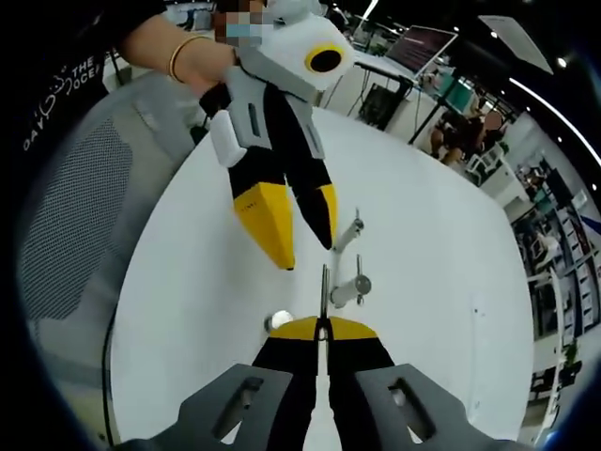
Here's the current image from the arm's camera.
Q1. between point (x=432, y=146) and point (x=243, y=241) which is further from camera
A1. Point (x=432, y=146), it's more distant.

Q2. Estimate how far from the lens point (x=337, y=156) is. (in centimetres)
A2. 36.4 centimeters.

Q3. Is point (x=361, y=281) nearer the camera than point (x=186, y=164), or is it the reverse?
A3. Point (x=361, y=281) is closest.

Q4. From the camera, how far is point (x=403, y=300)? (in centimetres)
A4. Point (x=403, y=300) sits about 24.9 centimeters away.

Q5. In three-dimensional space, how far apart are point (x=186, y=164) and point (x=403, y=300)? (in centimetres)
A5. It comes to 38.7 centimeters.

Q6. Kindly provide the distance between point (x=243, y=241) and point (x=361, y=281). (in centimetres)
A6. About 14.2 centimeters apart.

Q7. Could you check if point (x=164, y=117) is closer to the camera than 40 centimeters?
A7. yep

